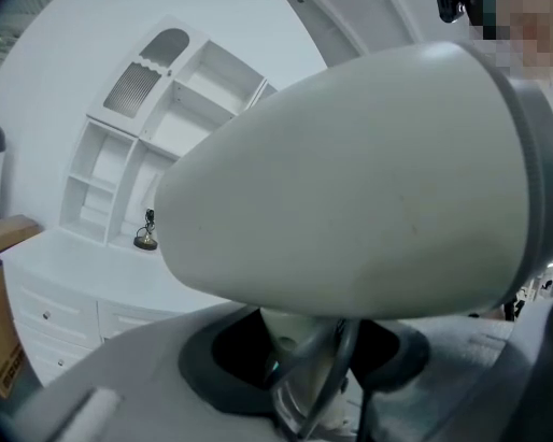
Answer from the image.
Q1. Roughly how much farther back than the spot at pixel (285,227) is the spot at pixel (196,204)?
A1. 25 millimetres.

Q2. Note to self: check how much farther the spot at pixel (301,67) is from the camera than the spot at pixel (164,118).
A2. 291 millimetres.

Q3. Between the spot at pixel (173,86) and the spot at pixel (228,251), which is further from where the shot was taken?
A3. The spot at pixel (173,86).

Q4. What's the depth of the spot at pixel (232,167) in this frame?
A4. 63 millimetres.

